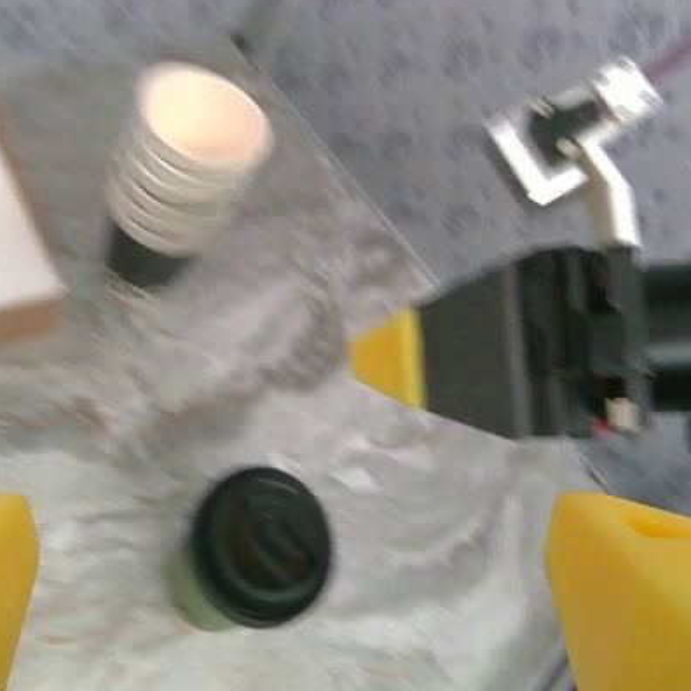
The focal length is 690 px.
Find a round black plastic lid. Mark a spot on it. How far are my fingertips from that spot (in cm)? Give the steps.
Where the fingertips would meet: at (290, 530), depth ≈ 9.3 cm
Round black plastic lid: at (259, 533), depth ≈ 38.2 cm
Forward = object depth − fingertip depth = 38.2 − 9.3 = 28.9 cm
Right of the fingertips ≈ -1.3 cm
Down from the fingertips ≈ 11.0 cm
Straight-line distance = √(forward² + right² + down²) = √(28.9² + (-1.3)² + 11.0²) = 30.9 cm
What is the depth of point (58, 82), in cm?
69.2
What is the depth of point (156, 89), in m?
0.450
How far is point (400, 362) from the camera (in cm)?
23.4
